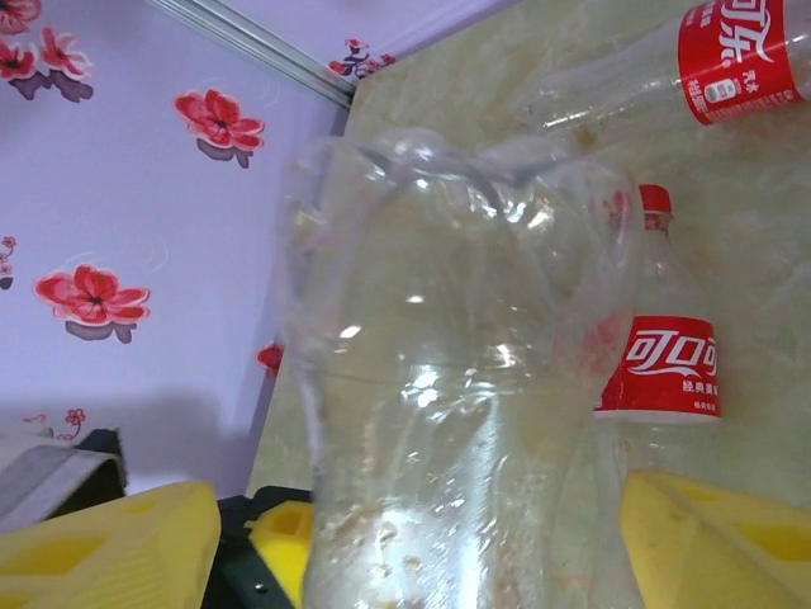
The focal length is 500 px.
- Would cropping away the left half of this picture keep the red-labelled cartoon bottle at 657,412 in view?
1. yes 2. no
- 1
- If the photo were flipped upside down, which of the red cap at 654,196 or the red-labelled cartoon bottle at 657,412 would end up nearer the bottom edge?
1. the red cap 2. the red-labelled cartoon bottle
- 1
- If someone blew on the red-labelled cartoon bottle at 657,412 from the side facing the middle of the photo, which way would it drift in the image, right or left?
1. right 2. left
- 1
